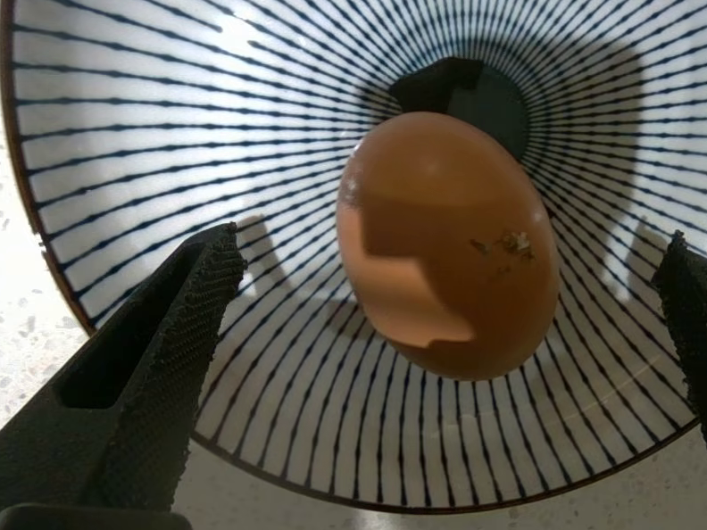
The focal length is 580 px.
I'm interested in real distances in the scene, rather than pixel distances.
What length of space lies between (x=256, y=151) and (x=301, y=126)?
12 mm

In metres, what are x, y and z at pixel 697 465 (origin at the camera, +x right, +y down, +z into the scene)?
(0.115, 0.067, 0.184)

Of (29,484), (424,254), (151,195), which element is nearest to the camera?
(29,484)

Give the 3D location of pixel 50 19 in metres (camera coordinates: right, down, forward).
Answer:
(-0.053, -0.043, 0.106)

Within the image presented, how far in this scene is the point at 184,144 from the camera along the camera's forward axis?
13.1cm

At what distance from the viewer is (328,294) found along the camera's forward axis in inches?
5.83

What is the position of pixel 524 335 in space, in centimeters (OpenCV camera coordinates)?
(3.2, 1.3, 10.7)

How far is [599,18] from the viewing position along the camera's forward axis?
5.24 inches

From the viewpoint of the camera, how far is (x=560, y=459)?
145mm

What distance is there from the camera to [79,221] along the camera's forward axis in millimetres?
118

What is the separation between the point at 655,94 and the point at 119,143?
0.125 metres

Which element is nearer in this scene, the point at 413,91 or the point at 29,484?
the point at 29,484

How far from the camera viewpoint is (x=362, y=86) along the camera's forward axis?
134 millimetres

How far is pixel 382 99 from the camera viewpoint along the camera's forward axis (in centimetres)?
13.6

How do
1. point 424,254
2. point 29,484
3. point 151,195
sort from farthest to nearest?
1. point 151,195
2. point 424,254
3. point 29,484

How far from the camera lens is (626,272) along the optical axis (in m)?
0.151

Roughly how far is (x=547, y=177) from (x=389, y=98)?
44 mm

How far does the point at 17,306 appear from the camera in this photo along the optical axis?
0.148 m

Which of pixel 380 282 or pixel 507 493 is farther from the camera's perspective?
pixel 507 493

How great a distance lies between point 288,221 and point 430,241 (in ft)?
0.160

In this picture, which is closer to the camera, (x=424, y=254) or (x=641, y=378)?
(x=424, y=254)

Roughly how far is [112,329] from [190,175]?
0.051m

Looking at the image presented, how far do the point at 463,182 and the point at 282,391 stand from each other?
73mm
